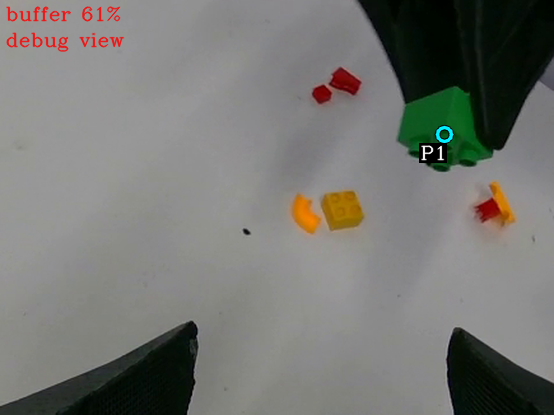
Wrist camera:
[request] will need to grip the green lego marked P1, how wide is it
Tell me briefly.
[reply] Side to side, the width of the green lego marked P1 is about 3.1 cm.
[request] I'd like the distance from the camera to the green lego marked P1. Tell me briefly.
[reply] The estimated depth of the green lego marked P1 from the camera is 21.5 cm.
